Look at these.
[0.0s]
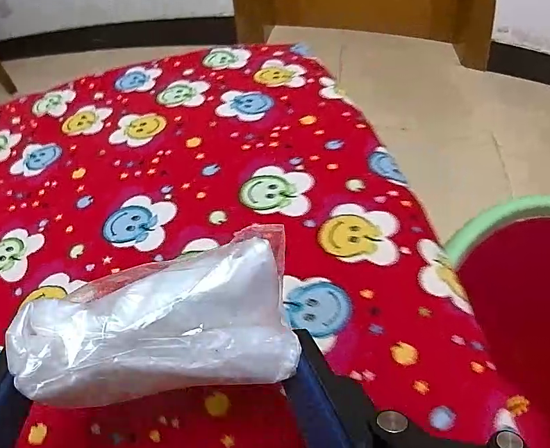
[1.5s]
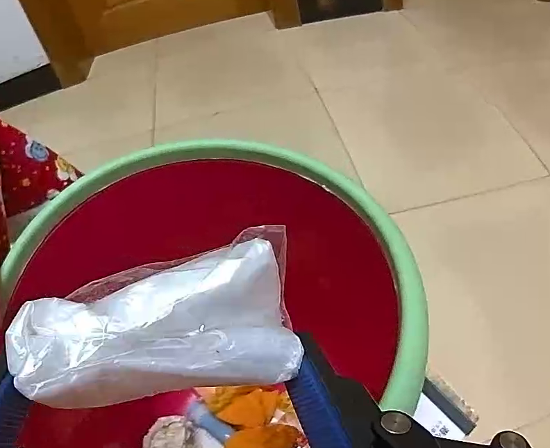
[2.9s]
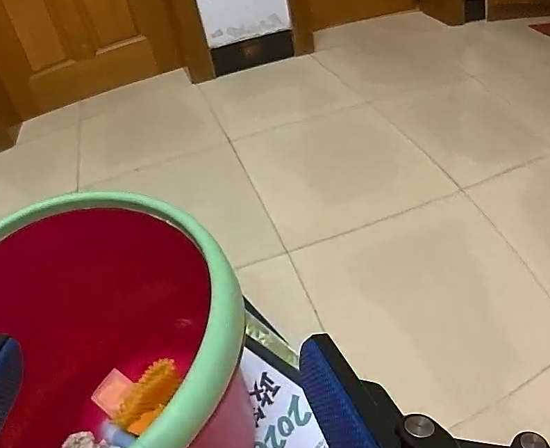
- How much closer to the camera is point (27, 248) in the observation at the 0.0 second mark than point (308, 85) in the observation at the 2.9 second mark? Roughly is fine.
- 131 centimetres
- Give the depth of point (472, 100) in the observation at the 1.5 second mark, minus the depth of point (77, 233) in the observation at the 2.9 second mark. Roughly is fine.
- 80 centimetres
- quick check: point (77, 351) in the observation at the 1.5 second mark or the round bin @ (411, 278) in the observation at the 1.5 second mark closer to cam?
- point (77, 351) in the observation at the 1.5 second mark
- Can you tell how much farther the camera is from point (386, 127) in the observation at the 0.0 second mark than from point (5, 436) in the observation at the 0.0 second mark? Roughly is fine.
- 113 centimetres
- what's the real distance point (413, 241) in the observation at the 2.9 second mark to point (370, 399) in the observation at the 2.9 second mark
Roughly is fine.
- 90 centimetres
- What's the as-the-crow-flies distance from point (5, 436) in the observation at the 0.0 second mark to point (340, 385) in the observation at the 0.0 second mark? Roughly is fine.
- 7 centimetres
